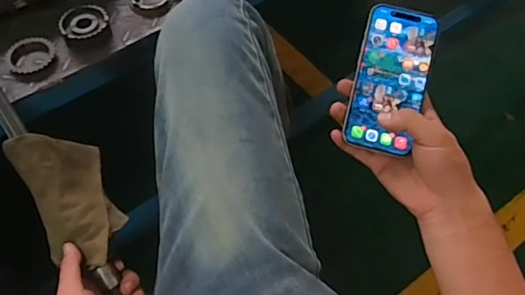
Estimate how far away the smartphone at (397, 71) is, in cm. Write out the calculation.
Edge pixels: (407, 9), (375, 151)
Real size across the view ≈ 14.4 cm
Size in pixels = √((407 − 375)² + (151 − 9)²) = 146 px
Focal length ≈ 490 px
Depth = focal length × real size / size in pixels = 490 × 14.4 / 146 = 48.3 cm
